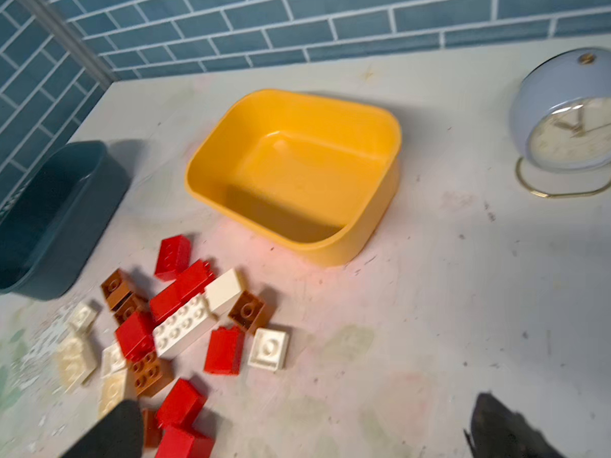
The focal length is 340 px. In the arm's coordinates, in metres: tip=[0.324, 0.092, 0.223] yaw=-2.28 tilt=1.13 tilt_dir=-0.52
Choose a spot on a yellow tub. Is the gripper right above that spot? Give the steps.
Yellow tub: pixel (295, 174)
Going straight down, the gripper lands at: (403, 455)
Error right in the picture ≈ -0.087 m
Error up in the picture ≈ 0.287 m
Picture right, in the arm's axes = (cos(yaw), sin(yaw)) = (cos(-2.28), sin(-2.28)) = (-0.651, -0.759)
Picture up, in the arm's axes = (-sin(yaw), cos(yaw)) = (0.759, -0.651)
Move = error right × picture right + error up × picture up = -0.087 × (-0.651, -0.759) + 0.287 × (0.759, -0.651) = (0.274, -0.121) m
Target = tip + move = (0.324, 0.092) + (0.274, -0.121) = (0.598, -0.029) m
Length of the move = √(0.274² + (-0.121)²) = 0.300 m
Lined up (within 0.02 m)? 0.300 ≥ 0.02, so no
